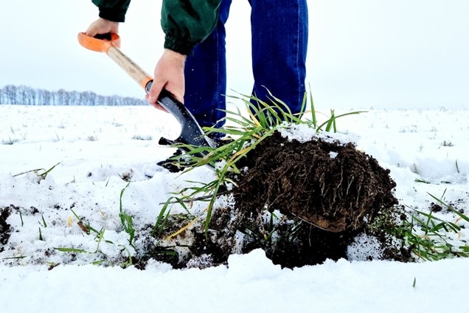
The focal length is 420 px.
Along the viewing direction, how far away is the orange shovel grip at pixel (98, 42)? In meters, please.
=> Roughly 1.359 meters from the viewpoint.
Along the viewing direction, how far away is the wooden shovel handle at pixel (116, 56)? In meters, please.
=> Roughly 1.300 meters from the viewpoint.
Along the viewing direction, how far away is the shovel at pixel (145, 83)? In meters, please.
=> Roughly 1.152 meters from the viewpoint.
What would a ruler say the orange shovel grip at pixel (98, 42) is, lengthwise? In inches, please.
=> I'd put the orange shovel grip at pixel (98, 42) at 5.5 inches.
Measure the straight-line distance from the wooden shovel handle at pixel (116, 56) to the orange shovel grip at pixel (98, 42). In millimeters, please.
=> About 112 millimeters, straight-line.
